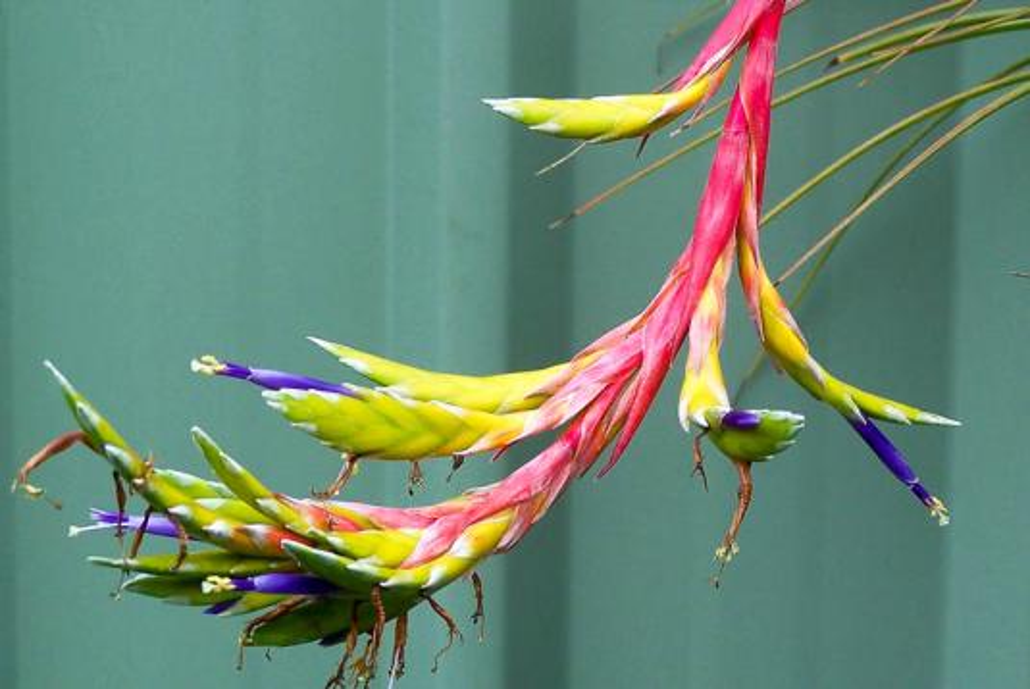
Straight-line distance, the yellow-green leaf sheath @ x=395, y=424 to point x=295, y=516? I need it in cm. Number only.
3.1
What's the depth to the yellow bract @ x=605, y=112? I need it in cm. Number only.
55.5
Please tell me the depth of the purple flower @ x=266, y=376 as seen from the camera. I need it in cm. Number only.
55.5
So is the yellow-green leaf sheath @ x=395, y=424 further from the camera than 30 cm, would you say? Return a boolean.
true
